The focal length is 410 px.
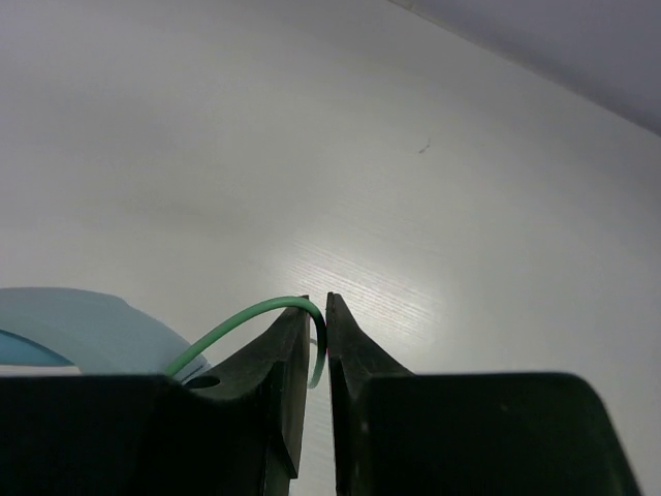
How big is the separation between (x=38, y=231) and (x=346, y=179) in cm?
29.5

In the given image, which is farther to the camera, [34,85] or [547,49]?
[547,49]

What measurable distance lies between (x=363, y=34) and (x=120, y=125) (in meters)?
0.30

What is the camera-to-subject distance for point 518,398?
3.4cm

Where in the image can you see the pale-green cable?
(243, 319)

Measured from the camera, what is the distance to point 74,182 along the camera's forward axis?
37.7cm

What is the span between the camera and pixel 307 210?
1.384 feet

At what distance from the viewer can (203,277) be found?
381 mm

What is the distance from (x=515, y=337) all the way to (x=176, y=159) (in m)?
0.40

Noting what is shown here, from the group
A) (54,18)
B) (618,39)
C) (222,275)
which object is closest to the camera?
(222,275)

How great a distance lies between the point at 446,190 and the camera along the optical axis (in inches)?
18.42

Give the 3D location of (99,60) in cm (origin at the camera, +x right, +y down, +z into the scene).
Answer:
(-23.9, -19.5, 41.4)

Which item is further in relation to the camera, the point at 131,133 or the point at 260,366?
the point at 131,133

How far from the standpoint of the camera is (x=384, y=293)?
0.42 metres

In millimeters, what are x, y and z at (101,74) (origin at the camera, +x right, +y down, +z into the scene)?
(-235, -179, 410)

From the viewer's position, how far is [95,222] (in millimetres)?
372

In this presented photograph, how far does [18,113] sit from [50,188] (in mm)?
83

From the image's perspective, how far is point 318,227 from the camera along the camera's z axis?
0.42m
